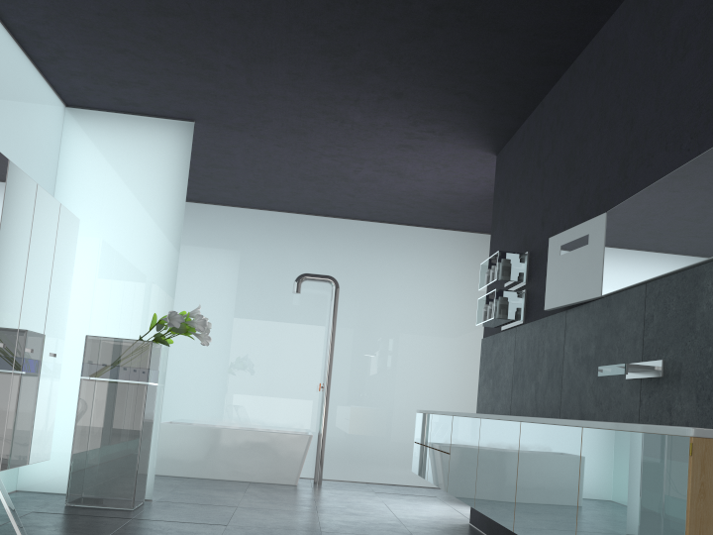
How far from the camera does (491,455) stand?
4759 millimetres

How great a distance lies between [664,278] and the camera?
4.46m

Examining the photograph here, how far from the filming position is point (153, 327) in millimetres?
7836

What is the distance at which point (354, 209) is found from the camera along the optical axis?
485 inches

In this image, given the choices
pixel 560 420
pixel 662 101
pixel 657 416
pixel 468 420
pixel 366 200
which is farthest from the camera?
pixel 366 200

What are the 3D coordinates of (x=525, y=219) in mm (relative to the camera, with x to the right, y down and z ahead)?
(1480, -420, 7663)

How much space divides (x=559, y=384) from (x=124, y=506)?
4.00m

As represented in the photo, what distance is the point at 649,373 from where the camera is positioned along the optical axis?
14.7 ft

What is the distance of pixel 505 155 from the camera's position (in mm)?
8773

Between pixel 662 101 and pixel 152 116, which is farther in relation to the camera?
pixel 152 116

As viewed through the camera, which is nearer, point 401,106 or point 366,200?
point 401,106

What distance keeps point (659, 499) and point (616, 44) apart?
391 centimetres

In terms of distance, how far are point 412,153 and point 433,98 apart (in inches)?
66.4

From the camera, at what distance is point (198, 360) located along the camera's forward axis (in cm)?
1246

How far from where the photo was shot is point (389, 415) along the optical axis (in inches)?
493

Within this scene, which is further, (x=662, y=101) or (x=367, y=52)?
(x=367, y=52)

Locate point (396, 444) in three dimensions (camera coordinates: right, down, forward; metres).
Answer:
(0.57, 2.54, 12.47)

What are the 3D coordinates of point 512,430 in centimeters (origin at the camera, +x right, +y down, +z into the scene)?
(79, 82, 436)

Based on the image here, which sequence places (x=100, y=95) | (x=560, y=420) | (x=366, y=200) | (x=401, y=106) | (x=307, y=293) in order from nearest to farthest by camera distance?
1. (x=560, y=420)
2. (x=401, y=106)
3. (x=100, y=95)
4. (x=366, y=200)
5. (x=307, y=293)

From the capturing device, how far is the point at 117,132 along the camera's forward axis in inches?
353

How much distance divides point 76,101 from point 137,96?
2.44ft

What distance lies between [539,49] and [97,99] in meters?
4.41

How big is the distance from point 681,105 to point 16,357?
16.7ft
